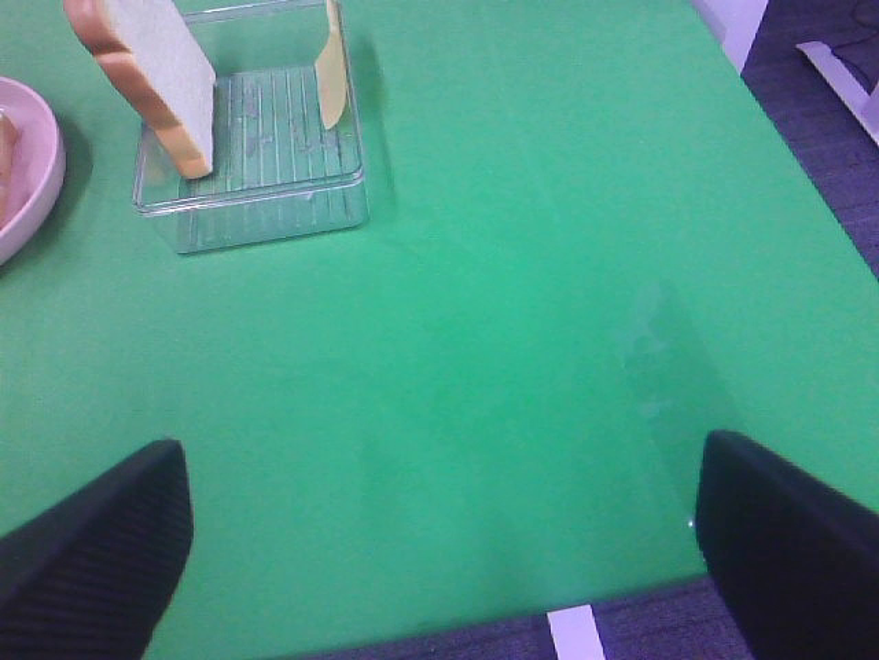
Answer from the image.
Q1. Is the bread slice located at column 142, row 41 within a radius of 20 centimetres around the gripper fingertips? True or false?
A1. false

